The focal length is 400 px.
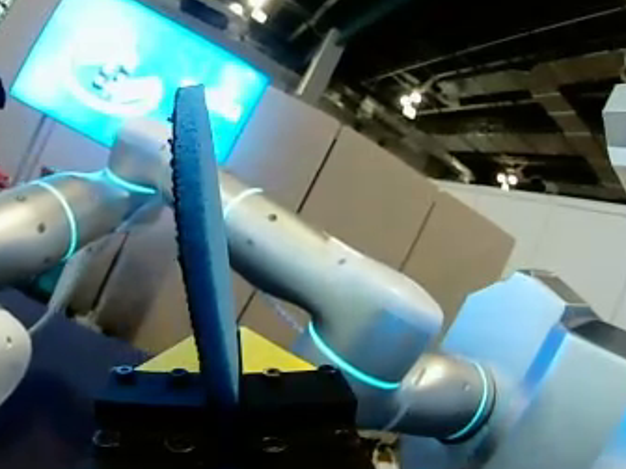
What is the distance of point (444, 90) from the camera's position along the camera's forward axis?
7145 millimetres

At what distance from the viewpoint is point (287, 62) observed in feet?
26.025

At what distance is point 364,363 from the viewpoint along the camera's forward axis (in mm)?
379

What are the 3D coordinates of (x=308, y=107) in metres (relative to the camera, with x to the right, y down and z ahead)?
(-0.013, -0.706, 2.123)

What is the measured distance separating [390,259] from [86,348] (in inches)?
75.87

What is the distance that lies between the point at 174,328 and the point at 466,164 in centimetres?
818.7

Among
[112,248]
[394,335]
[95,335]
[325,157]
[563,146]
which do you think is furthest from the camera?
[563,146]

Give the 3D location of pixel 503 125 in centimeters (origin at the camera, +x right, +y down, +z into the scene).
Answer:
(407.6, -205.9, 732.1)

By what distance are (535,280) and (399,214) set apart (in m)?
1.930

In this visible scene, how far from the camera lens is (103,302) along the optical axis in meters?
1.988

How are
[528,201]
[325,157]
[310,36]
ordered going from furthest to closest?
[310,36], [528,201], [325,157]

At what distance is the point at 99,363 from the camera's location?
2.765ft

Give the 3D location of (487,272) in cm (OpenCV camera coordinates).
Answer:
(127.8, 30.7, 267.6)

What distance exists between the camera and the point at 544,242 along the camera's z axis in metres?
2.483

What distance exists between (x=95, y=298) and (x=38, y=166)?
2.710 feet

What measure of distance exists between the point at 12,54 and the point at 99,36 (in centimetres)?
97.6

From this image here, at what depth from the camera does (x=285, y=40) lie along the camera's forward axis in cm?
768.3

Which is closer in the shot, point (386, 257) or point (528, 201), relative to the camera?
point (386, 257)

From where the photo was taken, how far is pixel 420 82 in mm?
7342

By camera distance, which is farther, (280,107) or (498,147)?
(498,147)

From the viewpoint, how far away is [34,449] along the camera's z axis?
471mm

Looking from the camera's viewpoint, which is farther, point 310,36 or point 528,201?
point 310,36

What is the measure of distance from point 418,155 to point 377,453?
729.3 centimetres
